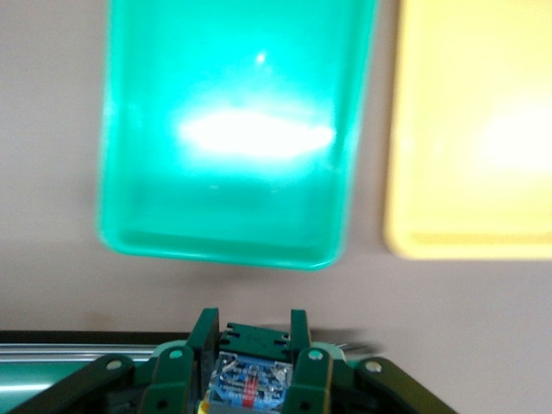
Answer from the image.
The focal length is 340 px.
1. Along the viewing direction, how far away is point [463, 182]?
390 mm
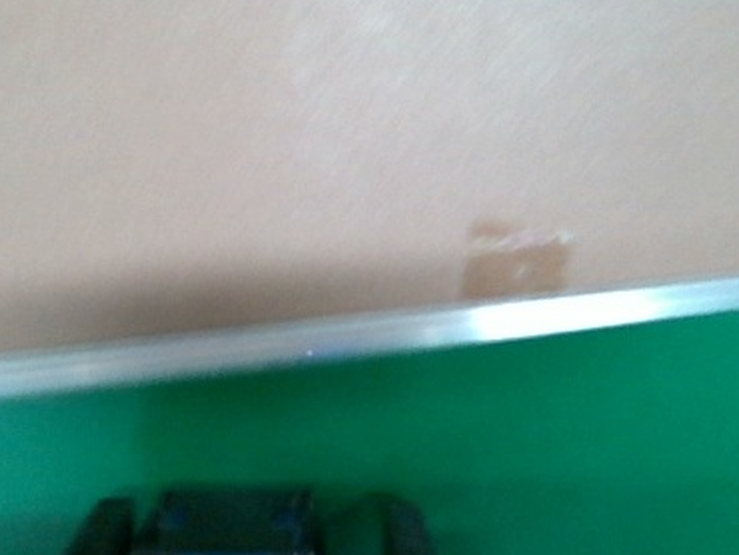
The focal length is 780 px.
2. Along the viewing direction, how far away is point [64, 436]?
154 mm
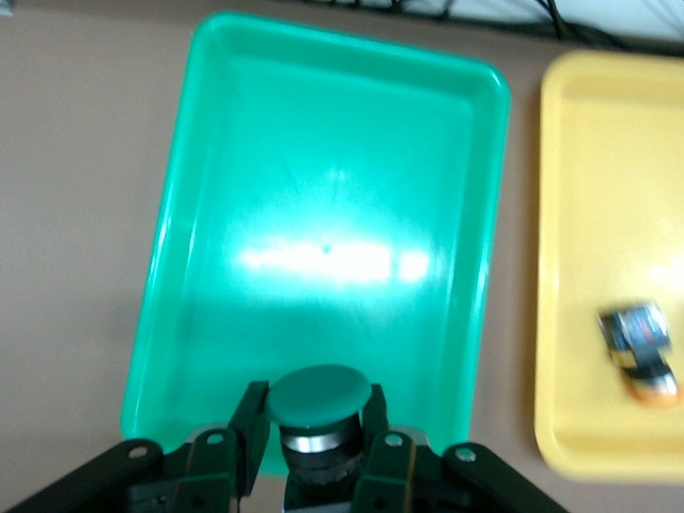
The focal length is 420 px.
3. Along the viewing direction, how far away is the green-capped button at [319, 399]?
146 mm
